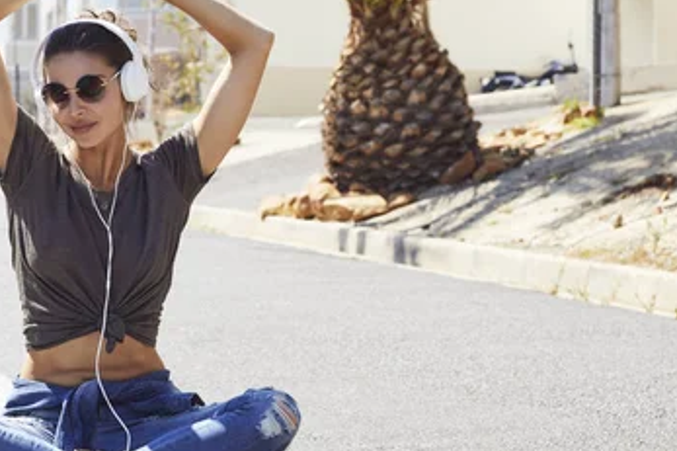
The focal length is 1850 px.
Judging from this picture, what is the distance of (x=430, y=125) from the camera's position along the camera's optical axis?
16213 millimetres

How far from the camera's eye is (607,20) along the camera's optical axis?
1851 centimetres

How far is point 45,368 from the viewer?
483 centimetres

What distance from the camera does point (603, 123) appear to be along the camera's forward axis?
702 inches

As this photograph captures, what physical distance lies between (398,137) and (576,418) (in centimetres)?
1001

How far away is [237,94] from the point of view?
5.03m

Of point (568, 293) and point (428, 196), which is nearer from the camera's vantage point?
point (568, 293)

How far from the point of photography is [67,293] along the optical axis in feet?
15.6

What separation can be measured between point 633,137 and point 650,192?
2.66 meters

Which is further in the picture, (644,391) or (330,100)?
(330,100)

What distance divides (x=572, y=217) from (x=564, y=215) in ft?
0.53

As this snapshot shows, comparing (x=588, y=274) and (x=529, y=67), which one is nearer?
(x=588, y=274)

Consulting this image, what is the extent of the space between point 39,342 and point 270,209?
12481 millimetres

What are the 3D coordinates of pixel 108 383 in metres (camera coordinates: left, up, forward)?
(0.60, -0.41, 4.80)

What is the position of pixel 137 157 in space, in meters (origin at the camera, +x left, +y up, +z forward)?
(0.54, 0.18, 4.97)

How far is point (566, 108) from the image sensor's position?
1838cm

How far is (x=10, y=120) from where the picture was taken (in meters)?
4.74

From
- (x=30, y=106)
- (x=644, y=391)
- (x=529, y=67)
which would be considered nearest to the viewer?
(x=644, y=391)

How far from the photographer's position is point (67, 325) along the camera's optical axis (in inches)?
188

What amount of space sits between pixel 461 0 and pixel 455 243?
32.5m

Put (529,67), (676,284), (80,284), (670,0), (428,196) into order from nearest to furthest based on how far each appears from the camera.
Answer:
(80,284) < (676,284) < (428,196) < (670,0) < (529,67)

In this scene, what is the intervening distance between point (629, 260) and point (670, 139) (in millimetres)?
3742

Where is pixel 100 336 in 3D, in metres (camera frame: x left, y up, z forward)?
(0.61, -0.29, 4.78)
